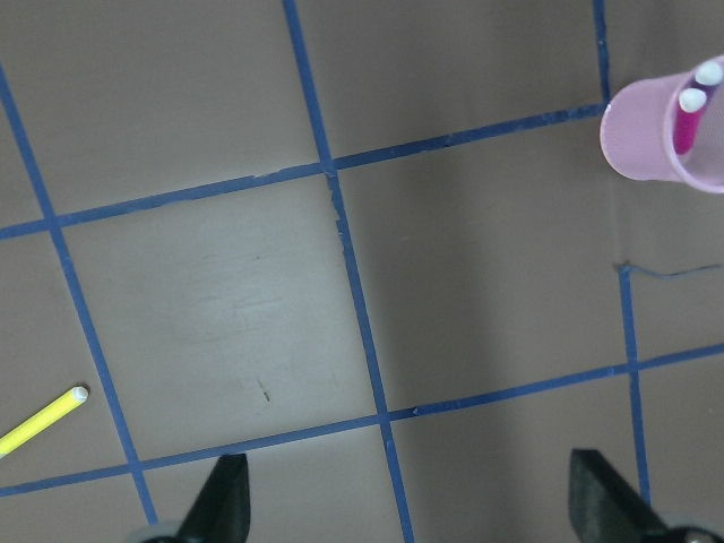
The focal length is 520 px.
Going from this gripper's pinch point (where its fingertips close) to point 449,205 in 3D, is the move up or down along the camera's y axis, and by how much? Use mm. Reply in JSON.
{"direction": "up", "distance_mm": 116}

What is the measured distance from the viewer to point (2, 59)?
17.28 inches

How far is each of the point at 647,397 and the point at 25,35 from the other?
0.635 meters

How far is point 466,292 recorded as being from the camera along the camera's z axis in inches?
18.56

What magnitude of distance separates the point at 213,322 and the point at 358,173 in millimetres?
187

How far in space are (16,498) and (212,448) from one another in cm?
19.6

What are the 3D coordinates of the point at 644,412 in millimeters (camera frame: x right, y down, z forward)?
(260, 133, 489)

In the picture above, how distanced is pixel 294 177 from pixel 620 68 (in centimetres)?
29.4

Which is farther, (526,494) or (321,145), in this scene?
(526,494)

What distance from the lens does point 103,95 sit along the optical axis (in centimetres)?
44.4

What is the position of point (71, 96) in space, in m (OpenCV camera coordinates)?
(-0.252, -0.148, 0.444)

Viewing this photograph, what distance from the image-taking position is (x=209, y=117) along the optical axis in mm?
448

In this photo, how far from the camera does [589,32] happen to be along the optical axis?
44.1cm

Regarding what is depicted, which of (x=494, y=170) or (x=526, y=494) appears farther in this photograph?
(x=526, y=494)

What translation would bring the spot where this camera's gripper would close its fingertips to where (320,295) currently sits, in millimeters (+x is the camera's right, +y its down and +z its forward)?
(-54, -36, 310)

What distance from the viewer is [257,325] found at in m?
0.474

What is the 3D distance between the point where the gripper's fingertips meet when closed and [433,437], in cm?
34.8

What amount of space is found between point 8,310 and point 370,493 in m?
0.372

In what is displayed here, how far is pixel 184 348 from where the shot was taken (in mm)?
477

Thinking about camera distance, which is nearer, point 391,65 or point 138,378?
point 391,65

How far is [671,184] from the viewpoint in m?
0.459

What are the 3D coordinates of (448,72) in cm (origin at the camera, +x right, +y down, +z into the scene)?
(6.9, -16.8, 44.5)

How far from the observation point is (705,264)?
0.469 metres

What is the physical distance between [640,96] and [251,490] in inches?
18.71

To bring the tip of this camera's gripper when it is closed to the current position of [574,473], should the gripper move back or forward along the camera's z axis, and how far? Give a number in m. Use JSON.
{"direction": "back", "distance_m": 0.019}
